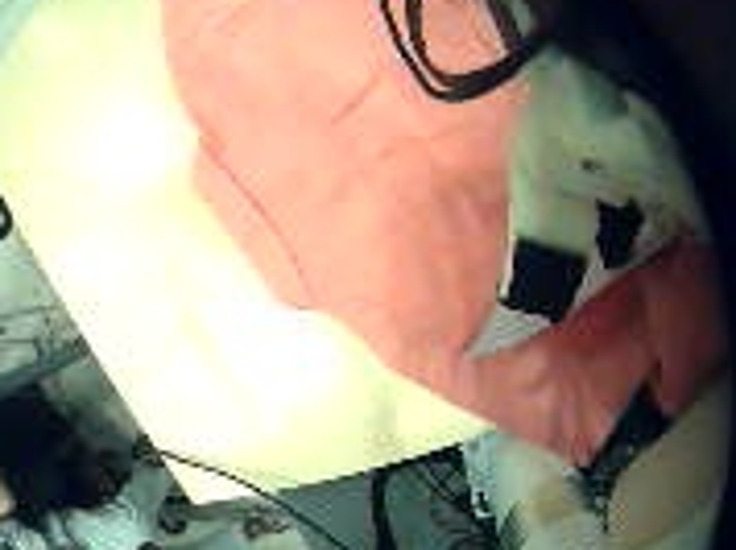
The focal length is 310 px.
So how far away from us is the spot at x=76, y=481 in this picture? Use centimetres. About 97 cm.
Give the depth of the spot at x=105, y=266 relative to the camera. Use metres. About 0.28 m.
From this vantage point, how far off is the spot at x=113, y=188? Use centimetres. About 27 cm.
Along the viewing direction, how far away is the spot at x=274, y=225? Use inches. About 11 in.
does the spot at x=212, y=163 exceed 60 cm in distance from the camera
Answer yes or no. No.
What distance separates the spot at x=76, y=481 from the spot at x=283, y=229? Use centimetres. About 211 cm.
